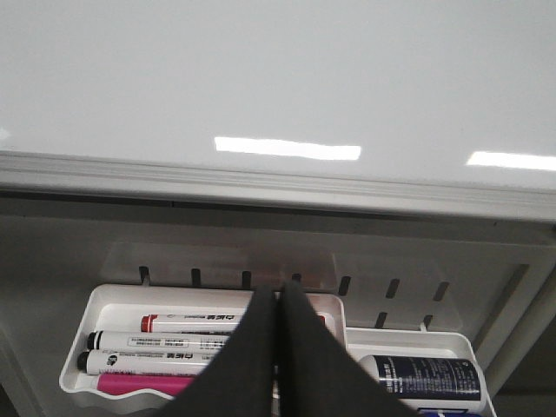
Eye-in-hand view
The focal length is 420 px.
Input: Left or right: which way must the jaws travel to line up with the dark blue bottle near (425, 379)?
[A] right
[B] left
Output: A
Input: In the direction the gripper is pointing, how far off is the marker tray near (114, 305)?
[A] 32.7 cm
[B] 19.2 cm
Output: B
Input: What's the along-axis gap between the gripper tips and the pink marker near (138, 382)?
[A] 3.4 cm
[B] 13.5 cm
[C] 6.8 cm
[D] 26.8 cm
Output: B
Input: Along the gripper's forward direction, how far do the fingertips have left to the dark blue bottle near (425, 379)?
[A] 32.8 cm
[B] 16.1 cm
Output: B
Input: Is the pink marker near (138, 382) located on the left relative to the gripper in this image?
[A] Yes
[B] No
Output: A
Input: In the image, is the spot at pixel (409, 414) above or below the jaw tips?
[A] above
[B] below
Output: B
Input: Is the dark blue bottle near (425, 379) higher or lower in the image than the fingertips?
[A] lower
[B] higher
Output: A
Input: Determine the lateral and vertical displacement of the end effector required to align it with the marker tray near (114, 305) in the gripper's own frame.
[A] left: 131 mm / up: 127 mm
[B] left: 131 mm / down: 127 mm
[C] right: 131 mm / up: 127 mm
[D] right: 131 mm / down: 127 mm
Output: B
